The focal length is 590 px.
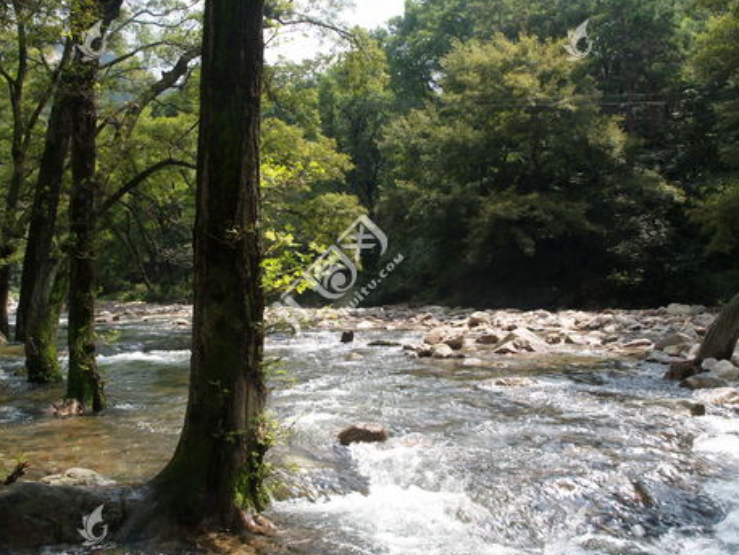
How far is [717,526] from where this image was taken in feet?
13.6

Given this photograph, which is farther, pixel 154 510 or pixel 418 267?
pixel 418 267

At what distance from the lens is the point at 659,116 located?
94.5 ft

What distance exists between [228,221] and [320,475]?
8.04ft

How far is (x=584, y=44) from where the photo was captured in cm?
2895

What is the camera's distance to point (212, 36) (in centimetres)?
354

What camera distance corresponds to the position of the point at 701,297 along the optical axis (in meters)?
21.2

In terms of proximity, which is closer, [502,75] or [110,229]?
[110,229]

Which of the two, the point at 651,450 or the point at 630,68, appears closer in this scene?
the point at 651,450

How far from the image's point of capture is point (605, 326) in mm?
16114

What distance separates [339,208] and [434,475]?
12.5 metres

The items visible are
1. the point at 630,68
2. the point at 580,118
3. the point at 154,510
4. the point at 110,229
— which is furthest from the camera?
the point at 630,68

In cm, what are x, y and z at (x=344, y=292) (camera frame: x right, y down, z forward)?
(-142, 85, 3297)

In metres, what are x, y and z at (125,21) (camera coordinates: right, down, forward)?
(-4.71, -4.92, 11.20)

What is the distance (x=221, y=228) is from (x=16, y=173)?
10.7 m

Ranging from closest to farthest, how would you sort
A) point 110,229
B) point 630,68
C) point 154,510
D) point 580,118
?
point 154,510, point 110,229, point 580,118, point 630,68

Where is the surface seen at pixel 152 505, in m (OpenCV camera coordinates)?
(-1.35, 1.41, 3.60)

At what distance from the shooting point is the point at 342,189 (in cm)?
3927

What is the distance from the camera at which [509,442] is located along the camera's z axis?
5924mm

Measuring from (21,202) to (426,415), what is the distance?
13.3 metres

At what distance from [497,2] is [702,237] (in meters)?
17.6

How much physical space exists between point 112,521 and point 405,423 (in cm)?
375

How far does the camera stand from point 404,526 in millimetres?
4041
